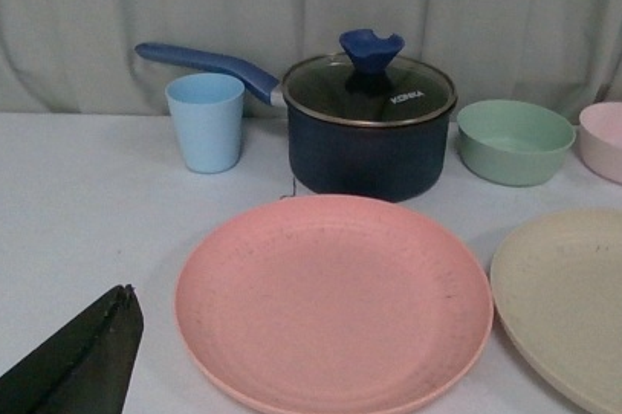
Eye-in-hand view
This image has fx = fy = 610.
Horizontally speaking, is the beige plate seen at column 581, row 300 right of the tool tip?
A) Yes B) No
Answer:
A
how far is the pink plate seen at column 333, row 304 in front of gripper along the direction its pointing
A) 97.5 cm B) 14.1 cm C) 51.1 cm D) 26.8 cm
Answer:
D
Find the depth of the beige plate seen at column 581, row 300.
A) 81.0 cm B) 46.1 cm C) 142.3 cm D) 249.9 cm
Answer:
B
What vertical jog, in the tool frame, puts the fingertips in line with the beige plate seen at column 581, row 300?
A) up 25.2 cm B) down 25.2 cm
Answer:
B
